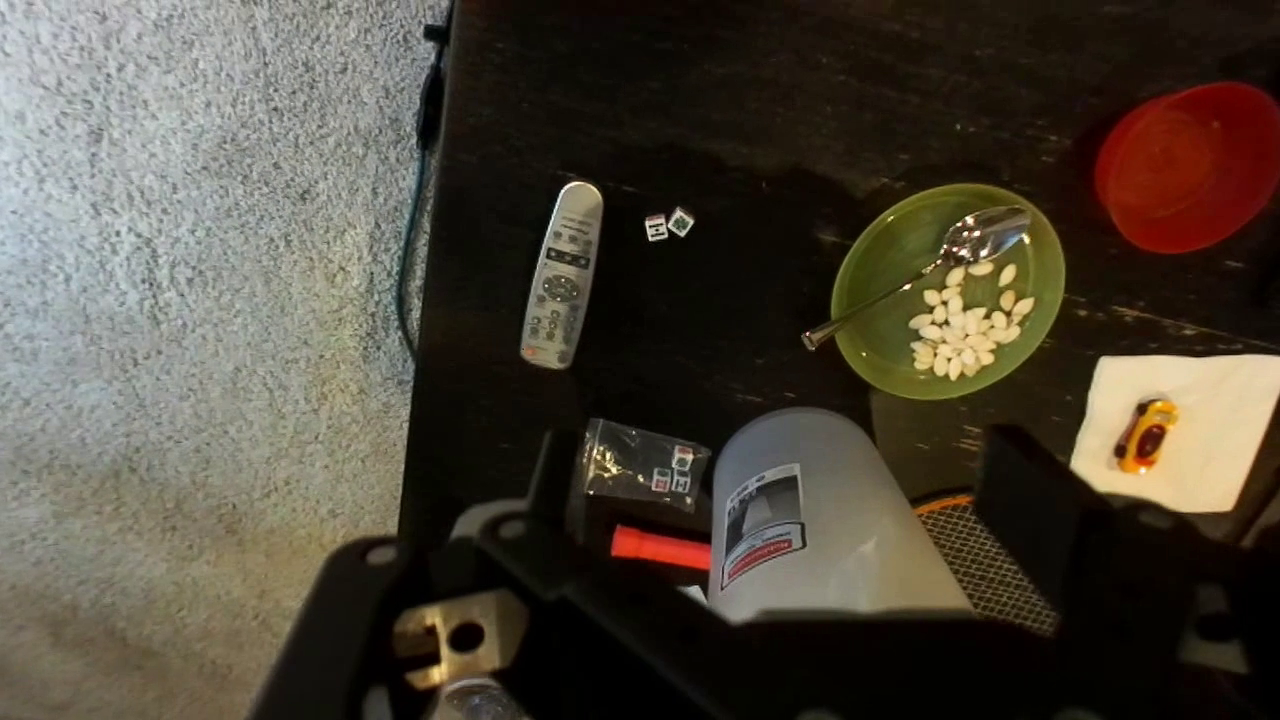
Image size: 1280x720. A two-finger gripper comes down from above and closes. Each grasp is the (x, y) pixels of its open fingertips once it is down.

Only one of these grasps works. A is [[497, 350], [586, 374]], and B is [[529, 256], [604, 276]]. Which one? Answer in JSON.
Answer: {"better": "B", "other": "slips"}

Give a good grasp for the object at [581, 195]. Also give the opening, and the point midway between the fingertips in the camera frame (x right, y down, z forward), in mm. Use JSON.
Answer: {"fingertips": [[525, 266], [603, 286]], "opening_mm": 67, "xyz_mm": [-66, -73, 611]}

